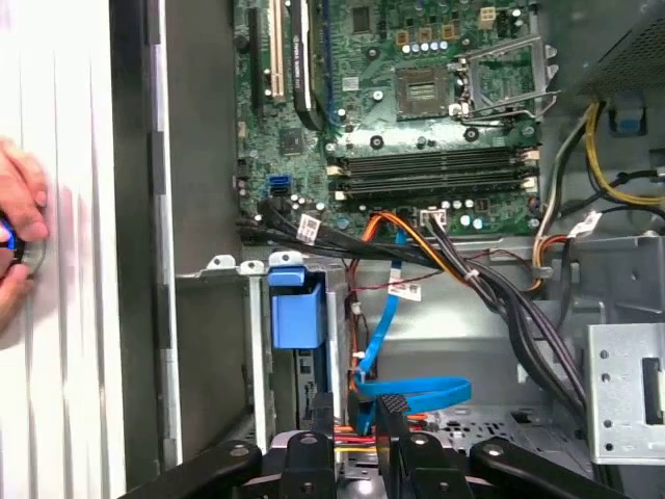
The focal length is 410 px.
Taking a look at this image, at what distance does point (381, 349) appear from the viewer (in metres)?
0.354

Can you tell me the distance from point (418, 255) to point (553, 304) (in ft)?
0.311

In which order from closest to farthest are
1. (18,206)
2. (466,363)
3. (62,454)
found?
(466,363)
(18,206)
(62,454)

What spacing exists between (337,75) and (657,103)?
24.7cm

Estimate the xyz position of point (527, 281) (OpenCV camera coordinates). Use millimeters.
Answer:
(158, 22, 328)

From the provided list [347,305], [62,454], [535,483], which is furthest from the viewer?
[62,454]

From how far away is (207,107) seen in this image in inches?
11.48

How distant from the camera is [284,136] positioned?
0.352m

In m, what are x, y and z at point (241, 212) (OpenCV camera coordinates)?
(-0.075, -0.035, 0.349)

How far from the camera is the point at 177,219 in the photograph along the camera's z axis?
0.773ft

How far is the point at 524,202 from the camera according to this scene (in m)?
0.322

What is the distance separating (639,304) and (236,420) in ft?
0.918

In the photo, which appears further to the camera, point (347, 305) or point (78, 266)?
point (78, 266)

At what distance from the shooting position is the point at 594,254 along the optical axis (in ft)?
0.781

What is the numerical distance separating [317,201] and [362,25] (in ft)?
0.498

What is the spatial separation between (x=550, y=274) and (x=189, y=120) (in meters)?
0.264

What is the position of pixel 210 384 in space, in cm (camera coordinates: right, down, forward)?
(-8.2, 8.9, 28.3)

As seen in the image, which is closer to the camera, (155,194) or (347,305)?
(155,194)

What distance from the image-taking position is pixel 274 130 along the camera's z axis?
1.163 feet

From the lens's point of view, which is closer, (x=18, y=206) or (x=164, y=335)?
(x=164, y=335)

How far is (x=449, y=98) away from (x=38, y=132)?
40.0 cm

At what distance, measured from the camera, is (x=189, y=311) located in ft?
0.857

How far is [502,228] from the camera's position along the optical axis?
0.325 metres
